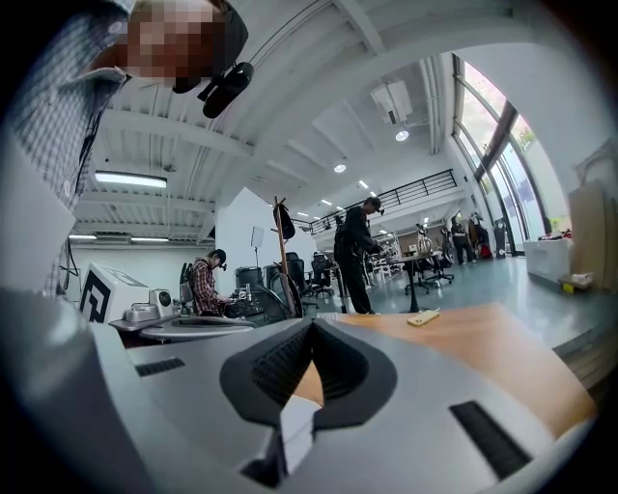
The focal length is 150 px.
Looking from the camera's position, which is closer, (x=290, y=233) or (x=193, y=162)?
(x=290, y=233)

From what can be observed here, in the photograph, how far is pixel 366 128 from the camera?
3.771 meters

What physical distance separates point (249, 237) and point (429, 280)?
4.187m

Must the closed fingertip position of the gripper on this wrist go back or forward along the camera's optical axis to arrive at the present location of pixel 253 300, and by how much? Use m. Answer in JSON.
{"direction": "forward", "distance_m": 1.427}

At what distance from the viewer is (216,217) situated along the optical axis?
291.0 cm

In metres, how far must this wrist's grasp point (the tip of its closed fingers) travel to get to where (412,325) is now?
0.693

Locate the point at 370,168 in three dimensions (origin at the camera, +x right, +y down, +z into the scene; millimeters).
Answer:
(2348, -3222, 5225)

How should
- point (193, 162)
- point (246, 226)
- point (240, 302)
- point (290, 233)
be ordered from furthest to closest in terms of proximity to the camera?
1. point (246, 226)
2. point (193, 162)
3. point (240, 302)
4. point (290, 233)

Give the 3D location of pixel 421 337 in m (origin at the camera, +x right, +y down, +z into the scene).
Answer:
(0.414, 0.339, 0.423)

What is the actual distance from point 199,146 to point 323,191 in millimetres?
4991

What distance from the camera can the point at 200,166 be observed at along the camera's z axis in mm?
1852

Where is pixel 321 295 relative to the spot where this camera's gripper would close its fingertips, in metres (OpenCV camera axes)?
(0.260, 1.309, 3.906)

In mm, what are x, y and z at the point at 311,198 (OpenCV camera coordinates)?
(-32, -2124, 6018)

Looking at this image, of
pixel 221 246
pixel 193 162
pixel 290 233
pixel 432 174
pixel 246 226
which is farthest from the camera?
pixel 432 174

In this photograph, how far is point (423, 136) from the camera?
3788 mm

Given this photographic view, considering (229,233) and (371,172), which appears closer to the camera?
(229,233)

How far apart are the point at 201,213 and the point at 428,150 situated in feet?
25.838

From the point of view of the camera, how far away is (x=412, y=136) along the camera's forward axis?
399.0 cm

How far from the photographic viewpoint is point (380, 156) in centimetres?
488.3

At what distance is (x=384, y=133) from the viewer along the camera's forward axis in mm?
3938

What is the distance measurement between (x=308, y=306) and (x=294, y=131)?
3.067 m

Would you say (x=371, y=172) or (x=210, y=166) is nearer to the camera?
(x=210, y=166)

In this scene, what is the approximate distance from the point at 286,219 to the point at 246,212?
9.581 feet

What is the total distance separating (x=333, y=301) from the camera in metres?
3.199

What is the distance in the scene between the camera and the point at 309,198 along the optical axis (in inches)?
237.32

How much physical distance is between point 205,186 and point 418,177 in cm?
672.1

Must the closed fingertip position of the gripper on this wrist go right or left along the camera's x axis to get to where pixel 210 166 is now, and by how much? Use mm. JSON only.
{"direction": "left", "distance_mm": 1677}
